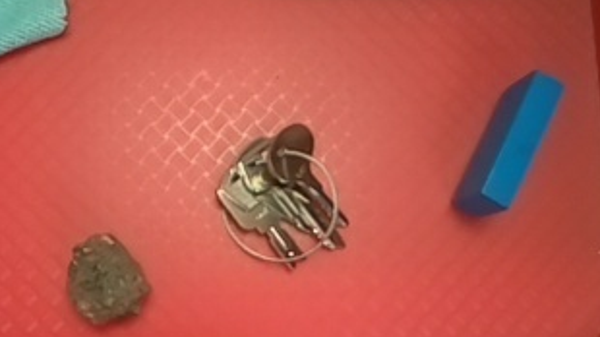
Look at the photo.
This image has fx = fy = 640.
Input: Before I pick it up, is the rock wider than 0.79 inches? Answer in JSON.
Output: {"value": true}
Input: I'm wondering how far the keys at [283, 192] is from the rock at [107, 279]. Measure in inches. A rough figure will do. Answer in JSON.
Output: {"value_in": 3}
